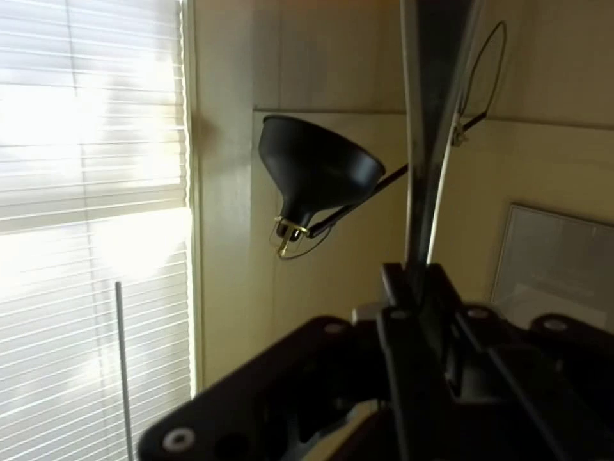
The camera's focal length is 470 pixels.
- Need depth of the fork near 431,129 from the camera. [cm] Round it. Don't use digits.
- thirteen centimetres
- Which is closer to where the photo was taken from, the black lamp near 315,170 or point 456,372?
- point 456,372
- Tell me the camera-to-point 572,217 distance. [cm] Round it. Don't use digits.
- one hundred six centimetres
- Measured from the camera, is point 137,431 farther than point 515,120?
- nope
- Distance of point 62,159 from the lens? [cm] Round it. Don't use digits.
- seventy-three centimetres
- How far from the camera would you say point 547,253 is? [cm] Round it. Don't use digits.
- one hundred twelve centimetres
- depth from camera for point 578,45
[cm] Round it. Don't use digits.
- ninety-nine centimetres
